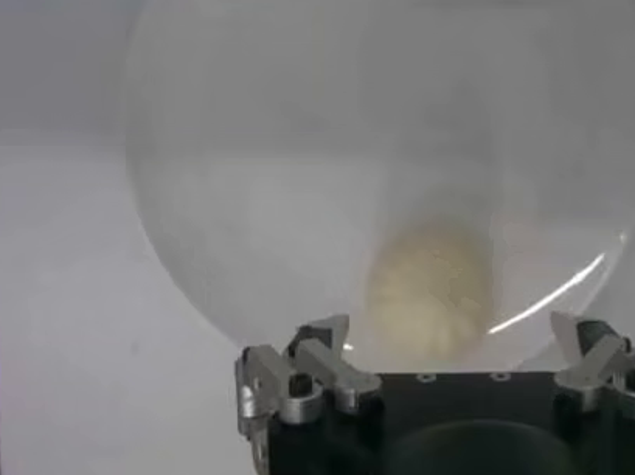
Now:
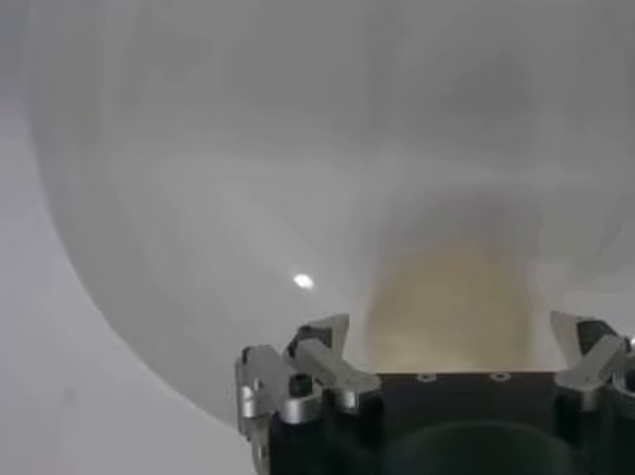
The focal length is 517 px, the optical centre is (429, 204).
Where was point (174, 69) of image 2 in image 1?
[226, 99]
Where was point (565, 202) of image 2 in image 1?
[513, 196]
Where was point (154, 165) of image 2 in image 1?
[210, 169]
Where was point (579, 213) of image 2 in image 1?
[523, 204]
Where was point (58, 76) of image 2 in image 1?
[143, 105]
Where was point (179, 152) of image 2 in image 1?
[228, 160]
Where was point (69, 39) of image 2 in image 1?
[152, 79]
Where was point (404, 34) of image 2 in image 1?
[393, 74]
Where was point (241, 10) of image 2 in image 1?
[275, 57]
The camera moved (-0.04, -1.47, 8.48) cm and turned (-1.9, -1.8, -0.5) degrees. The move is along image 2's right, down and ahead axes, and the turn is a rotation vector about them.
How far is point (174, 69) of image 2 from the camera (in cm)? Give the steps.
Match in image 1: (226, 99)
Lens distortion: small
Corrected for the turn = (226, 99) rotated by (1.9, 1.8, 0.5) degrees = (244, 81)
Shift in x = 244 - 174 = 70 px
Pixels from centre = 244 - 429 = -185 px
Depth = (focal length * move right - pixels from centre * move ahead) / shift = (517 * (-0.04) - (-185) * 8.48) / 70 = (-20.68 - (-1568.8)) / 70 = 1548.12 / 70 = 22.1 cm
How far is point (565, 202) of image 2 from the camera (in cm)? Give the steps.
Match in image 1: (513, 196)
Lens distortion: small
Corrected for the turn = (513, 196) rotated by (1.9, 1.8, 0.5) degrees = (530, 180)
Shift in x = 530 - 565 = -35 px
Pixels from centre = 530 - 429 = 101 px
Depth = (focal length * move right - pixels from centre * move ahead) / shift = (517 * (-0.04) - 101 * 8.48) / (-35) = (-20.68 - 856.48) / (-35) = -877.16 / (-35) = 25.1 cm
